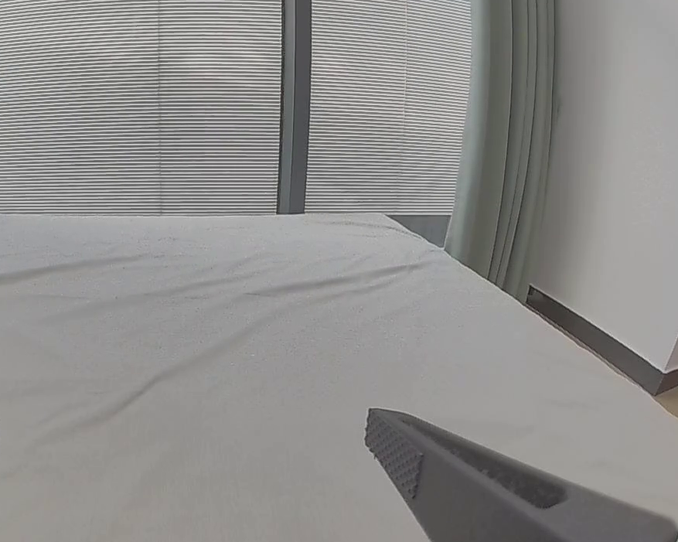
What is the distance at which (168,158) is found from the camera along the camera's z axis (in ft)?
4.589

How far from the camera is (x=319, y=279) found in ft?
3.131

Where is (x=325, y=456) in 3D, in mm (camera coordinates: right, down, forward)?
(-6, 219, 476)

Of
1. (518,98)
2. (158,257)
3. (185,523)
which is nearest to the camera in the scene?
(185,523)

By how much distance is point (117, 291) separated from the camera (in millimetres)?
745

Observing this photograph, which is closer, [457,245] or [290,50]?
[290,50]

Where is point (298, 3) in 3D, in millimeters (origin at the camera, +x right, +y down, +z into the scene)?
(-80, -933, 1252)

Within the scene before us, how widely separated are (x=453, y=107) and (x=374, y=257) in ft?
2.848

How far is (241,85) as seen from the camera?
1407mm

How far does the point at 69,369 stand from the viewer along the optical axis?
499mm

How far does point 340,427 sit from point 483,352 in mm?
341

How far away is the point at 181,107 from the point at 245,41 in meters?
0.359

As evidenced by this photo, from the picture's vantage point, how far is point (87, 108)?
119.9 centimetres

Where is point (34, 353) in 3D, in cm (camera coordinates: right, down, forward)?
(-46.1, 14.9, 50.4)

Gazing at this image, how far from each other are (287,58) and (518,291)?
1.365m

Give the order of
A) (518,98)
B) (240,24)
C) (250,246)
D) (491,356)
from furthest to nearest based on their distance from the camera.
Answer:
(518,98), (240,24), (250,246), (491,356)

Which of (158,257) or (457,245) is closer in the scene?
(158,257)

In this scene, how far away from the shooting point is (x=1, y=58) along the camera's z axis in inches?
38.46

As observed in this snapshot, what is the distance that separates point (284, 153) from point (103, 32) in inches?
33.07

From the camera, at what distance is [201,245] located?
1082 millimetres

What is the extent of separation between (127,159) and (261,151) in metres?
0.535

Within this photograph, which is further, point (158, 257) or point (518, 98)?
point (518, 98)

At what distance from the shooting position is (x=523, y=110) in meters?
1.561
